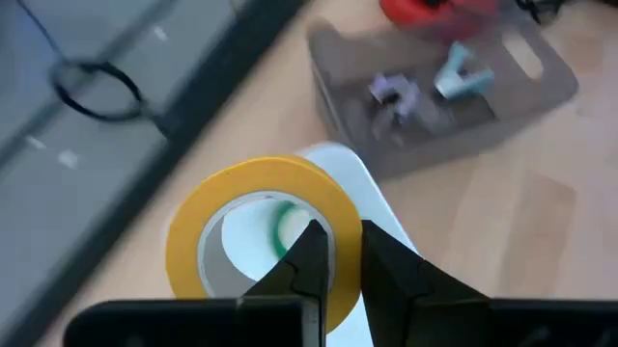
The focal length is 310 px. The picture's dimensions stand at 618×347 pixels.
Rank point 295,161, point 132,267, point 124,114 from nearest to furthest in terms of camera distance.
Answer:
point 295,161 → point 132,267 → point 124,114

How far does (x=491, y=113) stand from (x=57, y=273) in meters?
0.42

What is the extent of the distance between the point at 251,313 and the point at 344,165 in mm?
185

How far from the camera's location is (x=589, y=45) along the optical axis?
1.208ft

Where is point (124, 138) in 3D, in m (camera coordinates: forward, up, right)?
(0.312, 0.039, -0.188)

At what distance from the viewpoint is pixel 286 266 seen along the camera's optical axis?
0.233 ft

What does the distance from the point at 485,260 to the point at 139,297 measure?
29.2cm

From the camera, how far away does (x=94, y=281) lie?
0.840 feet

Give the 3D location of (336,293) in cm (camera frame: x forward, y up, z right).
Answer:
(9.3, -3.5, 0.7)

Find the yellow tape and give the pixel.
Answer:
(256, 226)

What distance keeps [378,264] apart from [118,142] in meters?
0.32

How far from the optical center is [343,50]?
30.0cm

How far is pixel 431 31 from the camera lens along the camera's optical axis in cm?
32.0

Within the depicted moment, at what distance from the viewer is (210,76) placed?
0.33 metres

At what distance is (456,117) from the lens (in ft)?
1.06

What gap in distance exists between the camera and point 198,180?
29.3cm

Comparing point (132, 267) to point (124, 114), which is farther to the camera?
point (124, 114)

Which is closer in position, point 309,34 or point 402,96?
point 309,34
